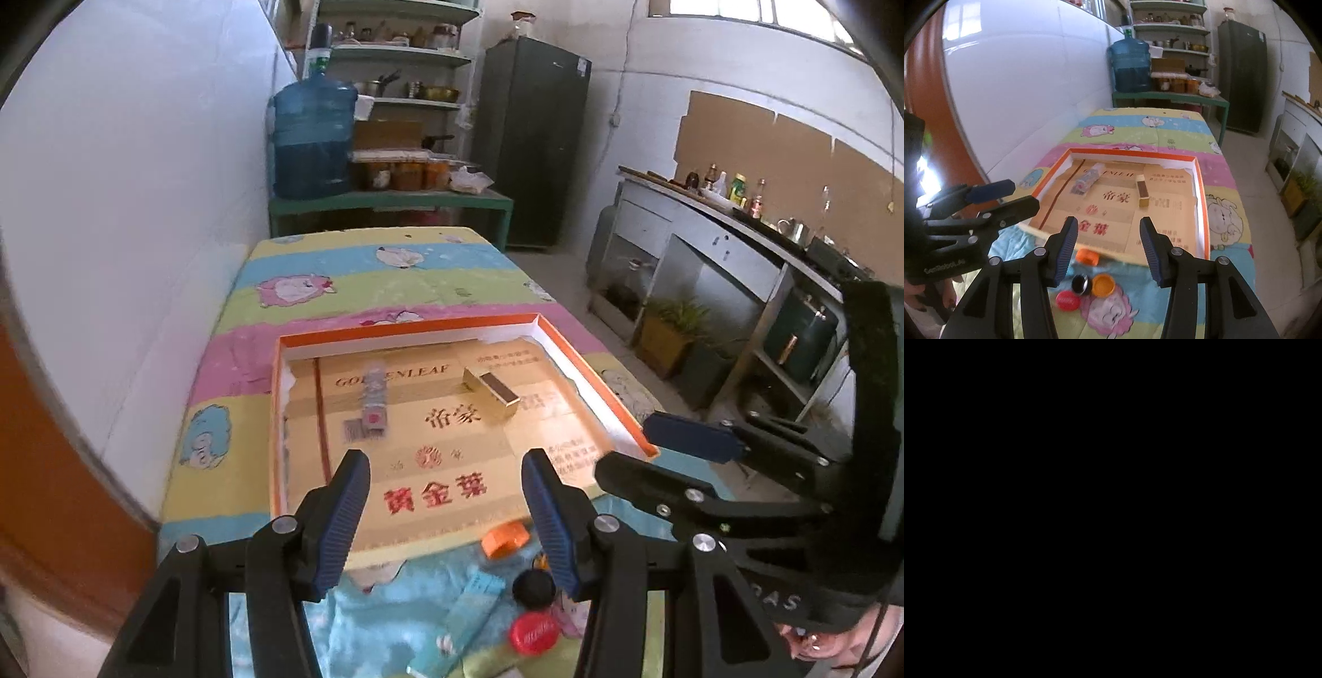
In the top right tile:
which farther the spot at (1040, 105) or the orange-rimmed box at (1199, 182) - the spot at (1040, 105)
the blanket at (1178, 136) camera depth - 44.9 cm
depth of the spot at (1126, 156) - 35.6 cm
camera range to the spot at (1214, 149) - 37.7 cm
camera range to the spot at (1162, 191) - 28.1 cm
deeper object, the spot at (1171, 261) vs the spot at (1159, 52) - the spot at (1159, 52)
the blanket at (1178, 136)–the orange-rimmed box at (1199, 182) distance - 24.2 cm
